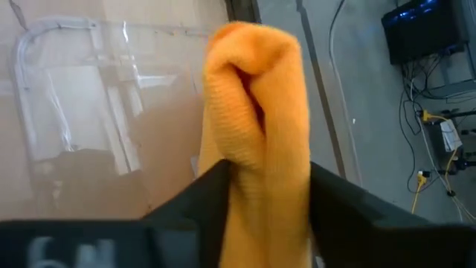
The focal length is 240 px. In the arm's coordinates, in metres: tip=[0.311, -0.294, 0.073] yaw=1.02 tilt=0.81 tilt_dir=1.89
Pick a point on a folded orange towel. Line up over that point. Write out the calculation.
Folded orange towel: pixel (256, 112)
Going straight down, the gripper lands at: (188, 181)
Error right in the image ~ -0.018 m, ignoring height (the point only appears right of the landing spot because of the viewpoint)
Error up in the image ~ 0.020 m
Image right, in the arm's axes = (cos(yaw), sin(yaw)) = (cos(1.02), sin(1.02)) = (0.523, 0.852)
Image up, in the arm's axes = (-sin(yaw), cos(yaw)) = (-0.852, 0.523)
Move = error right * image right + error up * image up = -0.018 * (0.523, 0.852) + 0.020 * (-0.852, 0.523) = (-0.026, -0.005) m
New position = tip + move = (0.311, -0.294) + (-0.026, -0.005) = (0.285, -0.299) m
Distance to move = sqrt((-0.026)**2 + (-0.005)**2) = 0.026 m
Lined up before the move (within 0.02 m)? 0.026 >= 0.02, so no
